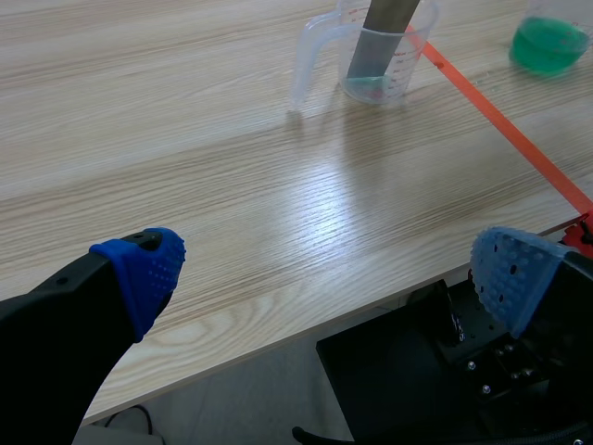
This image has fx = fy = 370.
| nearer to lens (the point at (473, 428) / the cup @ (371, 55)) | the cup @ (371, 55) |
